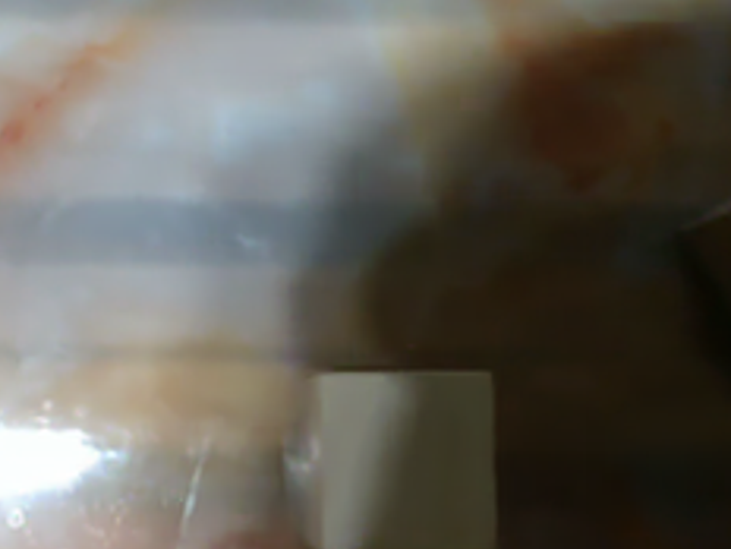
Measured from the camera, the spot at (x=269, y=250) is 26.4 cm away.
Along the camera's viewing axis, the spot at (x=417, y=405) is 23.4 cm out.
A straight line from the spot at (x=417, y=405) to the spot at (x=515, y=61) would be 7.5 cm long.
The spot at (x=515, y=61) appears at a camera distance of 27.5 cm.
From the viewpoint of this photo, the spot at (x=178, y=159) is 26.4 cm away.
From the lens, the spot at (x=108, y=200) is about 26.1 cm away.
